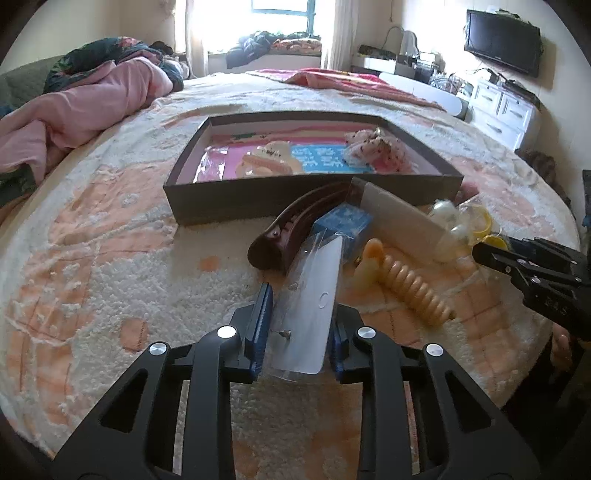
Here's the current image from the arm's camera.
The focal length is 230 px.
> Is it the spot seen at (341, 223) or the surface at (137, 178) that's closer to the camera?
spot seen at (341, 223)
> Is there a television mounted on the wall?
Yes, there is.
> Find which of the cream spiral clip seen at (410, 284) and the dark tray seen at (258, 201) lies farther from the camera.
dark tray
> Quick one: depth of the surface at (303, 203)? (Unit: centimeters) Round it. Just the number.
15
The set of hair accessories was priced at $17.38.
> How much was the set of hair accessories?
$17.38
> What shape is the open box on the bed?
The open box is rectangular with low sides.
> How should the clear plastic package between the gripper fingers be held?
Gently, without crushing it.
